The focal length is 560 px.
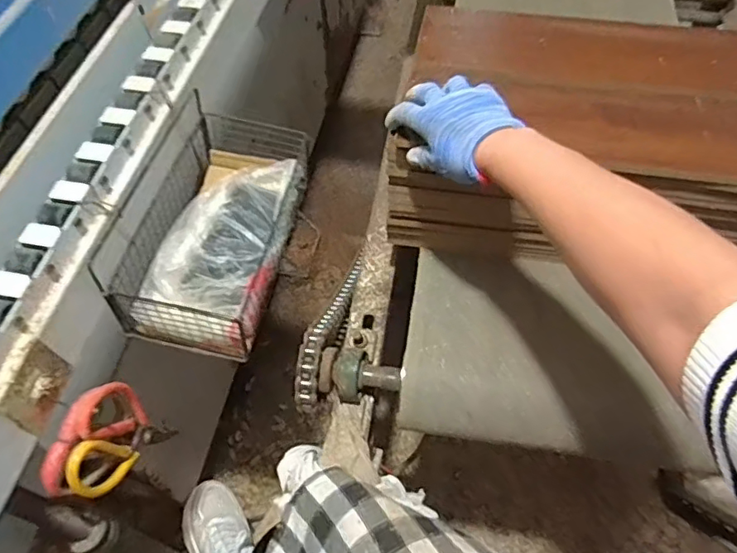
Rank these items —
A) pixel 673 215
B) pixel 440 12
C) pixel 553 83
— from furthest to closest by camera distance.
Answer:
pixel 440 12, pixel 553 83, pixel 673 215

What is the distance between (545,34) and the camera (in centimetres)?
66.7

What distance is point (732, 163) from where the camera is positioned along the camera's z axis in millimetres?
553

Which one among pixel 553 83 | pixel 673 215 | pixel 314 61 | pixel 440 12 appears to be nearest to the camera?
pixel 673 215

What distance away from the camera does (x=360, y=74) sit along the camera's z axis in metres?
2.056

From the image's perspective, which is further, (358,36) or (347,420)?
(358,36)

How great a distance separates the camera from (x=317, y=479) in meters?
0.565

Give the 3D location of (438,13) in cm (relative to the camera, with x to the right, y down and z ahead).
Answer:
(8.7, -32.7, 69.9)

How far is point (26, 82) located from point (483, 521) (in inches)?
44.63

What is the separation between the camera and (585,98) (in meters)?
0.612

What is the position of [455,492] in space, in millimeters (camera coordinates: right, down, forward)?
(190, 474, 1233)

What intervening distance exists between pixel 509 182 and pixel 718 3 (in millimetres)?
1058

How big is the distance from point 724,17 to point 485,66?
835 mm

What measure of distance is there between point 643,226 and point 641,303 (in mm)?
49

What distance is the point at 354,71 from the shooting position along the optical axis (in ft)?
6.716

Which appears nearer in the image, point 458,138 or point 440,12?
point 458,138

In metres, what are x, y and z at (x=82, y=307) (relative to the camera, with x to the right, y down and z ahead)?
(-0.258, 0.028, 0.506)

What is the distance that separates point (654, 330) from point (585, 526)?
1.018m

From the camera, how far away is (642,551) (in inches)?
46.50

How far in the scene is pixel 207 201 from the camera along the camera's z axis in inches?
26.74

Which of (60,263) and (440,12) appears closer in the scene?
(60,263)

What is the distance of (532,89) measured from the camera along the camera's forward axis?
0.640m

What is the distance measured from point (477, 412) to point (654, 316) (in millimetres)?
307
